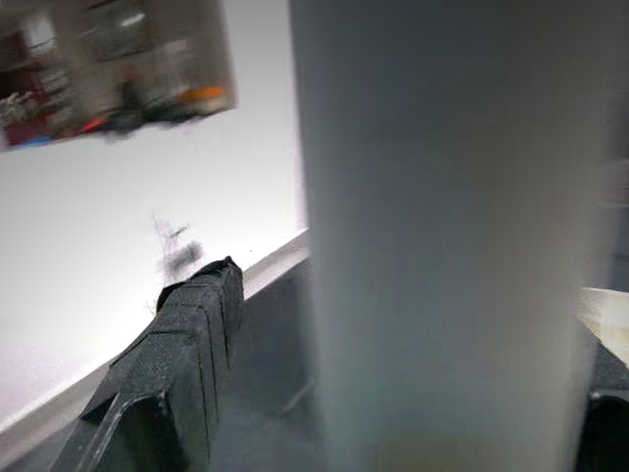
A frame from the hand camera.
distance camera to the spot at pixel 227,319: 9.5 centimeters.
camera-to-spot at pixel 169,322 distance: 7.6 centimeters.
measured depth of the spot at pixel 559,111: 4.5 centimeters.
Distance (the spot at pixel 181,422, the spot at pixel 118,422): 1.0 centimeters.
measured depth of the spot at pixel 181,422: 6.5 centimeters.
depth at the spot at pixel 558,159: 4.7 centimeters.
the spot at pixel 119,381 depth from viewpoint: 6.4 centimeters.
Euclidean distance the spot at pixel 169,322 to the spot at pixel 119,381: 1.4 centimeters.
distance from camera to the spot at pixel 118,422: 5.8 centimeters.
